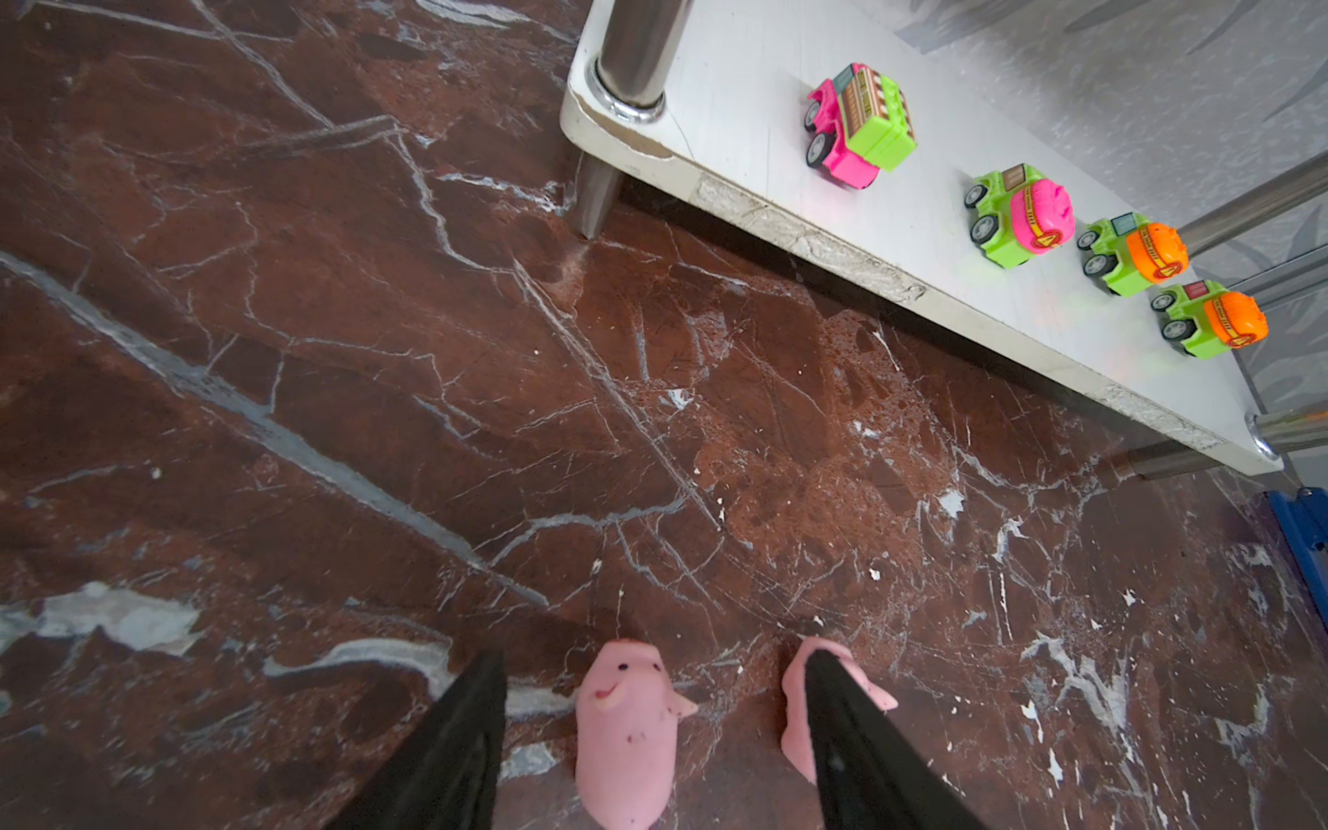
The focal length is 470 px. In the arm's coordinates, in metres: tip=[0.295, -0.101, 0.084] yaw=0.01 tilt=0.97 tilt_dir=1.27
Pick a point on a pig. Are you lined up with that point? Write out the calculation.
Pig: pixel (629, 704)
Spot straight below the gripper: (563, 669)
Offset right in the picture ~ 0.014 m
Offset up in the picture ~ -0.008 m
Picture right, in the arm's axes = (cos(yaw), sin(yaw)) = (cos(0.01), sin(0.01)) = (1.000, 0.010)
Picture up, in the arm's axes = (-sin(yaw), cos(yaw)) = (-0.010, 1.000)
Move = offset right * picture right + offset up * picture up = 0.014 * (1.000, 0.010) + (-0.008) * (-0.010, 1.000) = (0.014, -0.008) m
Target = tip + move = (0.295, -0.101) + (0.014, -0.008) = (0.309, -0.109) m
Length of the move = sqrt(0.014**2 + (-0.008)**2) = 0.016 m
Lined up (within 0.02 m)? 0.016 < 0.02, so yes
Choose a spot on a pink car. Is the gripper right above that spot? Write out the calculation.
Pink car: pixel (855, 119)
Spot straight below the gripper: (563, 669)
Offset right in the picture ~ 0.077 m
Offset up in the picture ~ 0.181 m
Picture right, in the arm's axes = (cos(yaw), sin(yaw)) = (cos(0.01), sin(0.01)) = (1.000, 0.010)
Picture up, in the arm's axes = (-sin(yaw), cos(yaw)) = (-0.010, 1.000)
Move = offset right * picture right + offset up * picture up = 0.077 * (1.000, 0.010) + 0.181 * (-0.010, 1.000) = (0.075, 0.182) m
Target = tip + move = (0.295, -0.101) + (0.075, 0.182) = (0.370, 0.081) m
Length of the move = sqrt(0.075**2 + 0.182**2) = 0.197 m
Lined up (within 0.02 m)? 0.197 >= 0.02, so no
